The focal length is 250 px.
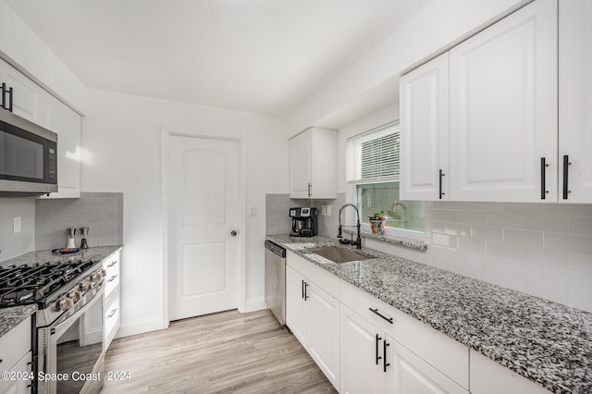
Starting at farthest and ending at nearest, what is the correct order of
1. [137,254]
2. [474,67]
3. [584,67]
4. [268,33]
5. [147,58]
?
[137,254] → [147,58] → [268,33] → [474,67] → [584,67]

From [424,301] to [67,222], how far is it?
2.94m

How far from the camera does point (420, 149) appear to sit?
1444 millimetres

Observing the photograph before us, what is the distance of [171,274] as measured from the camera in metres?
2.74

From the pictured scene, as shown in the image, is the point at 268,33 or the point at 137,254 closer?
the point at 268,33

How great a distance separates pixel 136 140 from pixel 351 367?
2.76 m

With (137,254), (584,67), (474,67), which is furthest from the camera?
(137,254)

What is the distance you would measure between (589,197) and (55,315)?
229 centimetres

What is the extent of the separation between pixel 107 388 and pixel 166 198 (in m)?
1.61

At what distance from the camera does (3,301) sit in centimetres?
109

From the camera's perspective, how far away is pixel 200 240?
9.38ft

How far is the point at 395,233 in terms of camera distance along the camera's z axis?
214cm

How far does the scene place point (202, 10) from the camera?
138 centimetres

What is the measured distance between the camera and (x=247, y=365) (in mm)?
2033

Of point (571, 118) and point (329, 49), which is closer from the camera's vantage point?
point (571, 118)

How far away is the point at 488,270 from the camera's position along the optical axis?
4.53 feet

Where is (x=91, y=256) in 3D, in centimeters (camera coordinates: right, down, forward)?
(-166, 48, 198)

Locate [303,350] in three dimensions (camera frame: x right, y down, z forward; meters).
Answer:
(0.07, 1.40, 2.23)

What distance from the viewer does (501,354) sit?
2.48ft

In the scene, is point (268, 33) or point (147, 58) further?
point (147, 58)

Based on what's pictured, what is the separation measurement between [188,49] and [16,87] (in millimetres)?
1033

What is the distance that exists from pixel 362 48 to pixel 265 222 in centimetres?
212

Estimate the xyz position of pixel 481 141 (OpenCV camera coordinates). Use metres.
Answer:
(0.87, -0.26, 1.15)
